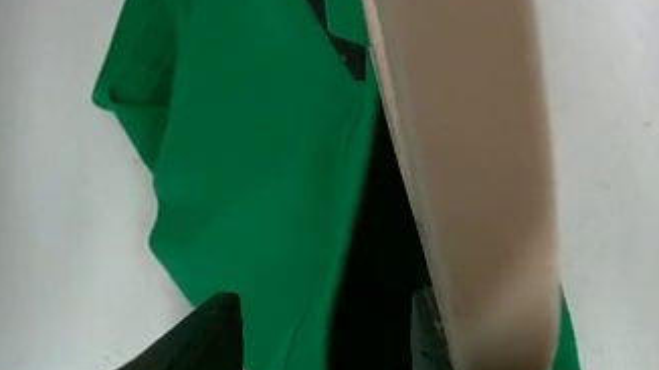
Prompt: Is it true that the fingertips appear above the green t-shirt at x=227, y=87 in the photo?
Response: no

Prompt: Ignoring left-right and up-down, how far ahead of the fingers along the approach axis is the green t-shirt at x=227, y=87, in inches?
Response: about 6.5 in

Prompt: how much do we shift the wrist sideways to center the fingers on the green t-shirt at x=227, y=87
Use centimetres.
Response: left: 4.6 cm

